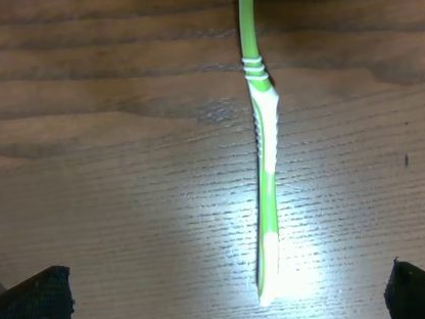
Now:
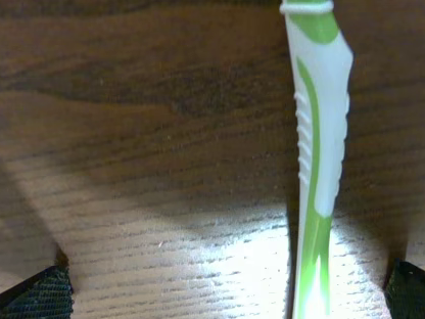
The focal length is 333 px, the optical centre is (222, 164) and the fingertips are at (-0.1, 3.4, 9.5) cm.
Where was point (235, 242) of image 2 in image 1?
[226, 193]
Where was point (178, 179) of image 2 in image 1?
[196, 157]
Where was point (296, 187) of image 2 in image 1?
[258, 161]
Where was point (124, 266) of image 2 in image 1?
[163, 207]
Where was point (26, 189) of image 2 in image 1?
[113, 162]
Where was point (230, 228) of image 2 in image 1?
[223, 185]
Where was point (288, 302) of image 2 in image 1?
[258, 231]
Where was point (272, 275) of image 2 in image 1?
[248, 213]
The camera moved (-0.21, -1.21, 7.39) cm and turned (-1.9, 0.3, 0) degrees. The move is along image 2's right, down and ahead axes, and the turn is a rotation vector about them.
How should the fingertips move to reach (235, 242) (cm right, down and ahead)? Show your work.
Same point in image 1: (226, 193)
Lens distortion: small
Corrected for the turn = (226, 193) rotated by (1.9, -0.3, 0) degrees = (224, 182)
Shift in y = 182 - 242 = -60 px
Pixels from centre = 182 - 164 = 18 px
Depth = (focal length * move down - pixels from centre * move ahead) / shift = (333 * (-1.21) - 18 * 7.39) / (-60) = (-402.93 - 133.02) / (-60) = -535.95 / (-60) = 8.9 cm
Right of the camera = (x - centre x) * depth / focal length = (235 - 222) * 8.9 / 333 = 0.3 cm
Down from the camera = (y - centre y) * depth / focal length = (242 - 164) * 8.9 / 333 = 2.1 cm
Offset = (right, down, depth) - fingertips = (0.3, 2.1, 8.9) - (-0.1, 3.4, 9.5) = (0.4, -1.3, -0.6) cm
Would the fingertips close on that exact spot? maybe
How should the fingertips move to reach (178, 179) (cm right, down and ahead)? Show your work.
Same point in image 1: (196, 157)
Lens distortion: small
Corrected for the turn = (196, 157) rotated by (1.9, -0.3, 0) degrees = (194, 146)
Shift in y = 146 - 179 = -33 px
Pixels from centre = 146 - 164 = -18 px
Depth = (focal length * move down - pixels from centre * move ahead) / shift = (333 * (-1.21) - (-18) * 7.39) / (-33) = (-402.93 - (-133.02)) / (-33) = -269.91 / (-33) = 8.2 cm
Right of the camera = (x - centre x) * depth / focal length = (178 - 222) * 8.2 / 333 = -1.1 cm
Down from the camera = (y - centre y) * depth / focal length = (179 - 164) * 8.2 / 333 = 0.4 cm
Offset = (right, down, depth) - fingertips = (-1.1, 0.4, 8.2) - (-0.1, 3.4, 9.5) = (-1.0, -3.0, -1.3) cm
Would the fingertips close on that exact spot? no
